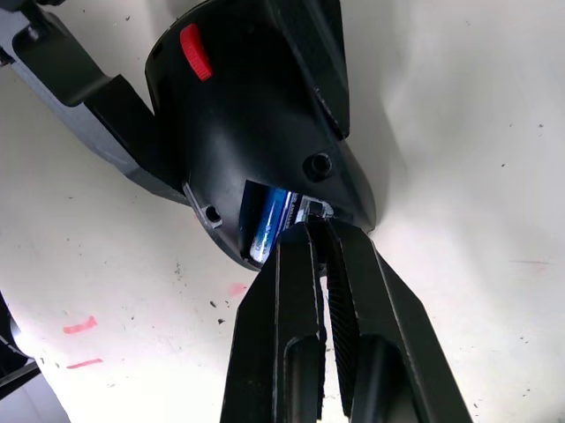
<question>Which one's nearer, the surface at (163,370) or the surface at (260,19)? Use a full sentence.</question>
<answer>For the surface at (163,370) versus the surface at (260,19), closer to the camera is the surface at (260,19).</answer>
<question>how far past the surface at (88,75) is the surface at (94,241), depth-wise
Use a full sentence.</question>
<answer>The range offset of the surface at (94,241) beyond the surface at (88,75) is 0.058 m.</answer>
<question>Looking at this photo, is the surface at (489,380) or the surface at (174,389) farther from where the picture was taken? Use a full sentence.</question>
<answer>In terms of distance to the camera, between the surface at (489,380) and the surface at (174,389) the larger belongs to the surface at (174,389).</answer>
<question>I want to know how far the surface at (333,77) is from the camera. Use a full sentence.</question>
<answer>The range from the camera to the surface at (333,77) is 0.094 m.</answer>
